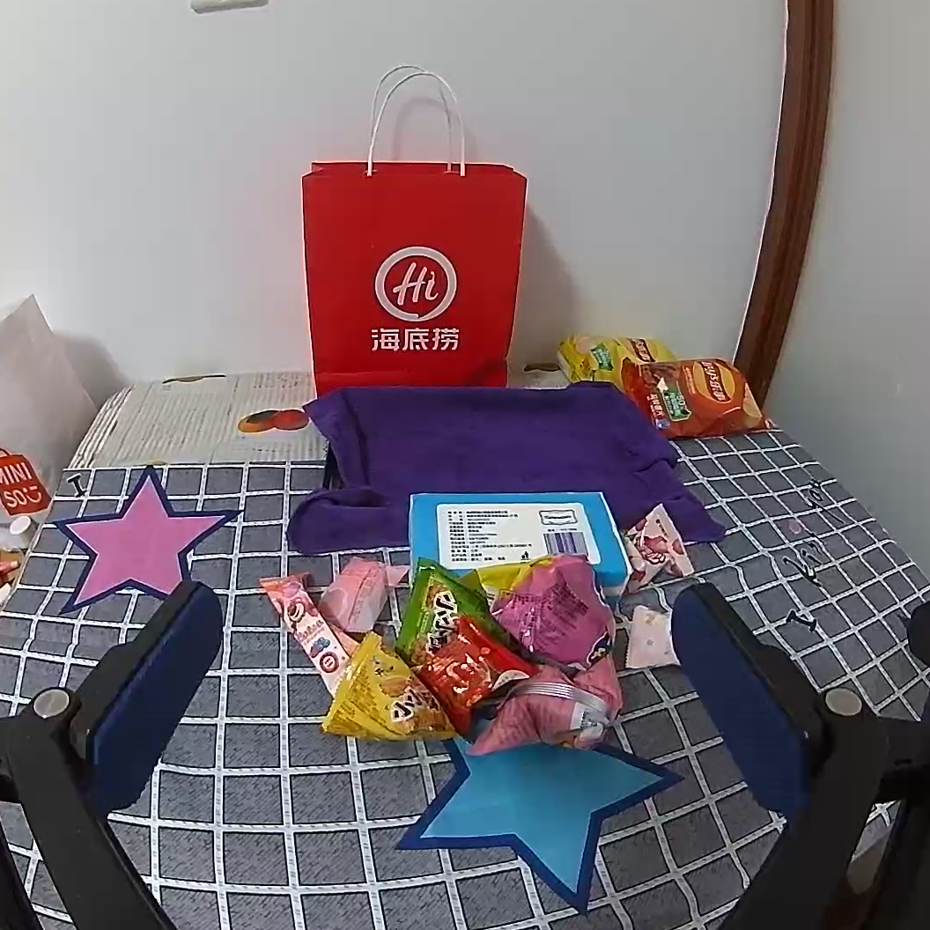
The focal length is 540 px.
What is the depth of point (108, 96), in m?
0.454
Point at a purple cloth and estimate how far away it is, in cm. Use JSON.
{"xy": [581, 438], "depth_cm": 58.6}
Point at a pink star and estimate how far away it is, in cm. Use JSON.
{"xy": [141, 545], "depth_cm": 42.0}
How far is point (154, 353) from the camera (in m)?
0.650
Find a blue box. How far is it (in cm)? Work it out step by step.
Pixel: (459, 529)
Edges: (411, 508), (625, 551)
Span in the image = √((625 − 411)² + (551 − 508)²) = 218 px
Real span ≈ 16.3 cm
Distance from the camera = focal length × real span / span in the image = 540 × 16.3 / 218 = 40.4 cm
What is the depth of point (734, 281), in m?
0.758
